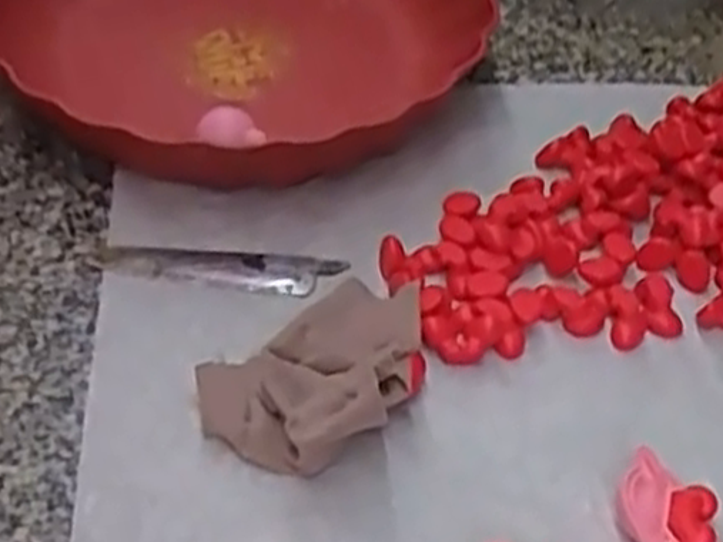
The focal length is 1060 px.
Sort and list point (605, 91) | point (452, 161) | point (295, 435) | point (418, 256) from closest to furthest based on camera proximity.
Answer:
1. point (295, 435)
2. point (418, 256)
3. point (452, 161)
4. point (605, 91)

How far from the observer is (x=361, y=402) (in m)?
0.362

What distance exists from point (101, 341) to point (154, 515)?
8.2 cm

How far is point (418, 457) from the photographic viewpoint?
15.31 inches

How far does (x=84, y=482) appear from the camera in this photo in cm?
36.7

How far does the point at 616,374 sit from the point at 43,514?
8.80 inches

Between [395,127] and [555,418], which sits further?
[395,127]

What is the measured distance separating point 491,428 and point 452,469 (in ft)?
0.082

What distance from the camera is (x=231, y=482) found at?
0.371 m

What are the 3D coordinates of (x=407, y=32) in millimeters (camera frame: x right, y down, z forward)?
(24, -127, 565)

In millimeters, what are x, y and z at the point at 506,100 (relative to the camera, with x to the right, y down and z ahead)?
(74, -87, 541)

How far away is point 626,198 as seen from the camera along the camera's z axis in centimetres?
47.1

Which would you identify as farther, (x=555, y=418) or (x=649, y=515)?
(x=555, y=418)

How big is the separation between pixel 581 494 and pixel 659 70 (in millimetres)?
279

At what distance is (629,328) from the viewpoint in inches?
16.99

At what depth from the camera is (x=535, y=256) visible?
1.484 ft

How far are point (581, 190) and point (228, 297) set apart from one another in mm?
165

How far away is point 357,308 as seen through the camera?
406mm

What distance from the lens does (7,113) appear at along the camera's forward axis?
0.495 metres

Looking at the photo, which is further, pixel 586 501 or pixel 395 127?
pixel 395 127

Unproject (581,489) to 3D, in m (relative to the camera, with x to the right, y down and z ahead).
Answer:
(0.080, 0.080, 0.382)

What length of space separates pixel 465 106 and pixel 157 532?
0.897 feet

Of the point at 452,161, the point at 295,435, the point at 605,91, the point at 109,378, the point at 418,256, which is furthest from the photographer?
the point at 605,91
